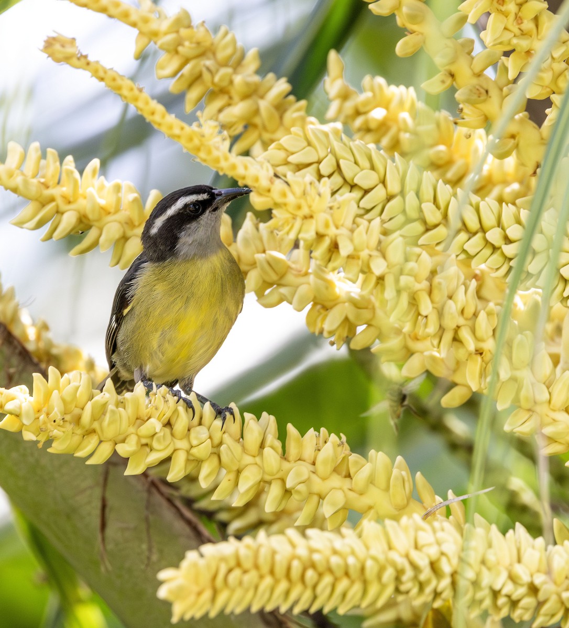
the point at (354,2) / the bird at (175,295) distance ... 6.2 inches
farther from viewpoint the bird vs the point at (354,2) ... the bird
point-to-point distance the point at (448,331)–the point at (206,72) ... 3.1 inches
